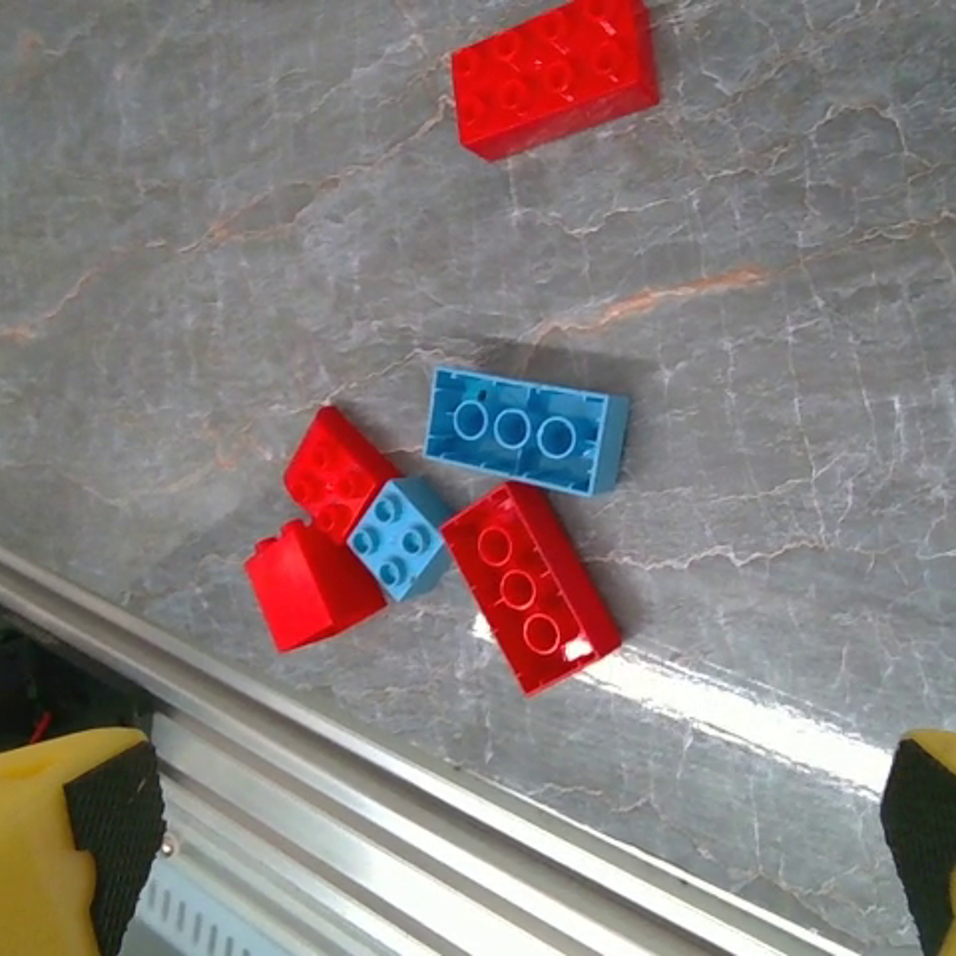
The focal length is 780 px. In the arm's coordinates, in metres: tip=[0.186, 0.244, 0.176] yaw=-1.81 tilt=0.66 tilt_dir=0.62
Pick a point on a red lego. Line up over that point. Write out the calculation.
Red lego: at (512, 548)
Going straight down, the gripper lands at: (793, 571)
Gap right in the picture ≈ -0.082 m
Gap up in the picture ≈ 0.005 m
Picture right, in the arm's axes = (cos(yaw), sin(yaw)) = (cos(-1.81), sin(-1.81)) = (-0.237, -0.972)
Picture up, in the arm's axes = (-sin(yaw), cos(yaw)) = (0.972, -0.237)
Move = gap right * picture right + gap up * picture up = -0.082 * (-0.237, -0.972) + 0.005 * (0.972, -0.237) = (0.024, 0.079) m
New position = tip + move = (0.186, 0.244) + (0.024, 0.079) = (0.210, 0.323) m
Length of the move = sqrt(0.024^2 + 0.079^2) = 0.083 m
Lined up to begin with (within 0.02 m)? 0.083 >= 0.02, so no
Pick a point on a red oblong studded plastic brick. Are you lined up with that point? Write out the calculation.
Red oblong studded plastic brick: at (335, 477)
Going straight down, the gripper lands at: (793, 571)
Gap right in the picture ≈ -0.161 m
Gap up in the picture ≈ 0.026 m
Picture right, in the arm's axes = (cos(yaw), sin(yaw)) = (cos(-1.81), sin(-1.81)) = (-0.237, -0.972)
Picture up, in the arm's axes = (-sin(yaw), cos(yaw)) = (0.972, -0.237)
Move = gap right * picture right + gap up * picture up = -0.161 * (-0.237, -0.972) + 0.026 * (0.972, -0.237) = (0.063, 0.150) m
New position = tip + move = (0.186, 0.244) + (0.063, 0.150) = (0.249, 0.394) m
Length of the move = sqrt(0.063^2 + 0.150^2) = 0.163 m
Lined up (within 0.02 m)? 0.163 >= 0.02, so no
